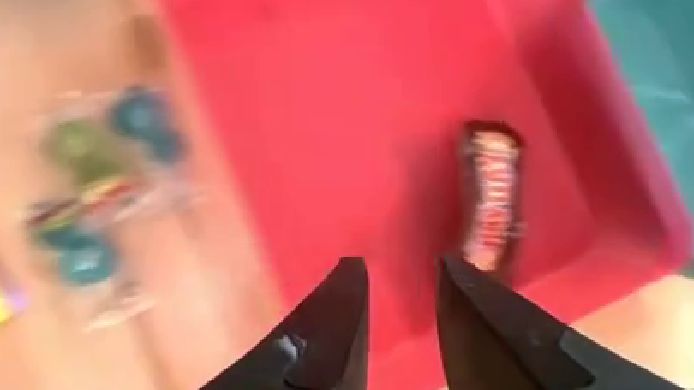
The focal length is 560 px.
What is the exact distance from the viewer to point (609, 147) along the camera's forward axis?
28.1 cm

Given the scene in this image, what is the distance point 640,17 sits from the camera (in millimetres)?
327

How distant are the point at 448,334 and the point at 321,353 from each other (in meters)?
0.04

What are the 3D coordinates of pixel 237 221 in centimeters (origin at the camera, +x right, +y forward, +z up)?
(-5.9, 30.2, -1.4)

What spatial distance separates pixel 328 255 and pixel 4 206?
0.17 metres

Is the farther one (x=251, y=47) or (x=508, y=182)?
(x=251, y=47)

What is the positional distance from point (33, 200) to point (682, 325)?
36.5 cm

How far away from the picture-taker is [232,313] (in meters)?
0.30

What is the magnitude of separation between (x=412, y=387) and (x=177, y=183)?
6.33 inches

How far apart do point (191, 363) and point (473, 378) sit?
0.24 meters

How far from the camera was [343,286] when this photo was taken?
0.09 meters

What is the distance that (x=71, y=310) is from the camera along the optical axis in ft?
0.95

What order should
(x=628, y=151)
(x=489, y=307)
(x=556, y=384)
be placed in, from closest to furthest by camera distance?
(x=556, y=384), (x=489, y=307), (x=628, y=151)

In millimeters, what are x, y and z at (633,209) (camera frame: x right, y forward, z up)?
(148, 282, -7)

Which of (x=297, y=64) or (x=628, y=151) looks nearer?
(x=628, y=151)

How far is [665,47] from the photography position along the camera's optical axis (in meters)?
0.33

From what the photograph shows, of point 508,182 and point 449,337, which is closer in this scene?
point 449,337

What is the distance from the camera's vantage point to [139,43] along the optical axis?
31.0 centimetres

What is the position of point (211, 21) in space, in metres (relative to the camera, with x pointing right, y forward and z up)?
(-0.076, 0.314, 0.098)

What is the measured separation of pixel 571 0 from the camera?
267 millimetres

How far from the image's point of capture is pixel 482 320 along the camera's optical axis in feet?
0.27

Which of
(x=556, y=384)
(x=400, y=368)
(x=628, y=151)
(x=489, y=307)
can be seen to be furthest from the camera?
(x=400, y=368)

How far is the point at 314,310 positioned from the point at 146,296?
239 millimetres
